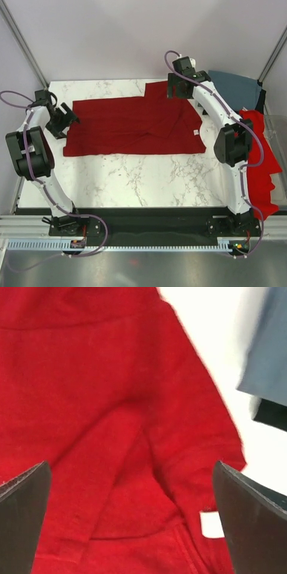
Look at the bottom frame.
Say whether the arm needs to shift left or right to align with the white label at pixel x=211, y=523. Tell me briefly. Right, as far as I can tell.
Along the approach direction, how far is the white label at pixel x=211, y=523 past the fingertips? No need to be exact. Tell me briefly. The white label at pixel x=211, y=523 is 41 mm ahead.
